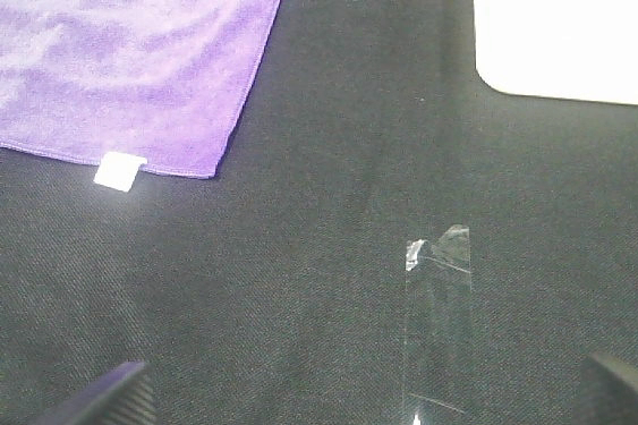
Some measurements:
claw tip to the tag near <117, 172> distance: 35.2 cm.
